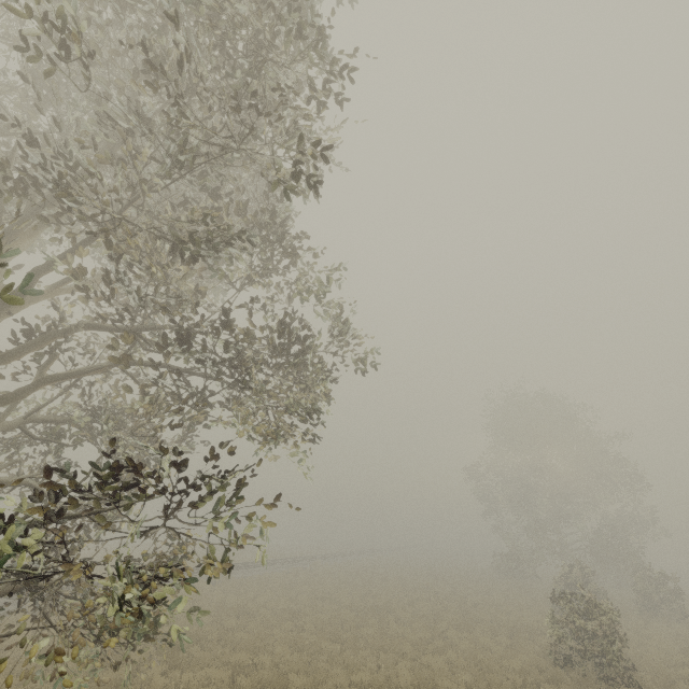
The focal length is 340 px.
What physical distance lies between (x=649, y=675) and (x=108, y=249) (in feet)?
72.8

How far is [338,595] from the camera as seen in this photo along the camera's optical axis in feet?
73.0

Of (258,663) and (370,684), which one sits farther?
(258,663)

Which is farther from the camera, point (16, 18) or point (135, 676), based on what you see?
point (135, 676)

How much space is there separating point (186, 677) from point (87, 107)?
1553cm

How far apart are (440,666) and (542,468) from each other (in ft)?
81.7

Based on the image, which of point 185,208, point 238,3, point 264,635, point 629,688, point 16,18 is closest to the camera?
point 238,3

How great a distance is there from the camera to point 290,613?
17.3 m

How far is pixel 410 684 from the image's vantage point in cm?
1130

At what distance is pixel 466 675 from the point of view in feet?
39.9

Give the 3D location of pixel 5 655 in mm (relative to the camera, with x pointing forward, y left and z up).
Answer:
(11797, 11594, -10636)

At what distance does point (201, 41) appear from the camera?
7.36m

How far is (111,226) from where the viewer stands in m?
6.57

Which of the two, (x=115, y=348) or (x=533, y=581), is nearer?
(x=115, y=348)

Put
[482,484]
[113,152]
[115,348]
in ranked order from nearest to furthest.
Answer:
[115,348] < [113,152] < [482,484]

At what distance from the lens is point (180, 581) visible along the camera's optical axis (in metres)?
4.93

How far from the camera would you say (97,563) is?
4293mm

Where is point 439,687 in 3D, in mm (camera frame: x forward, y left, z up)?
(11195, -3096, -11143)

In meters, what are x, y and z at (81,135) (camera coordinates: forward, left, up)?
(5.11, 3.91, 3.11)

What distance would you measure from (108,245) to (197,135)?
3.85 meters
